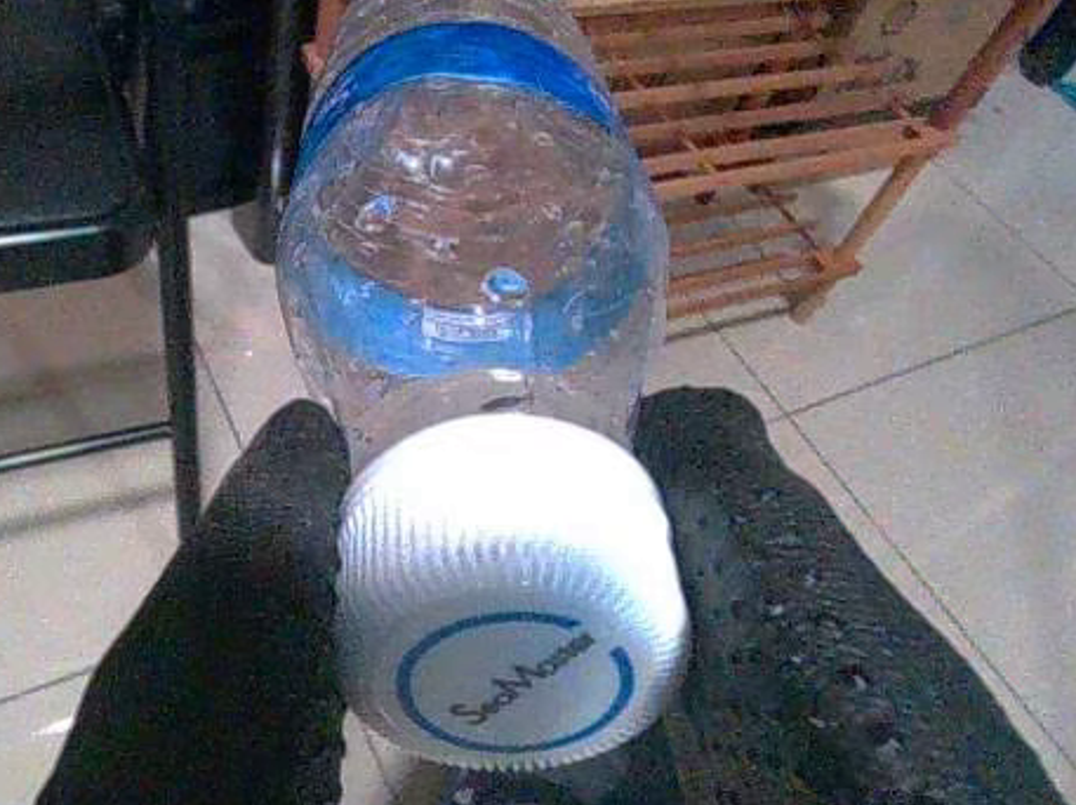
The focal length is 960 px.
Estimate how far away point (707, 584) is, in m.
0.07
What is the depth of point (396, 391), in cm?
9.0
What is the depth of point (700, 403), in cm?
8.7
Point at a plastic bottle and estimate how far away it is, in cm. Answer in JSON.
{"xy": [474, 245], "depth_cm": 9.5}
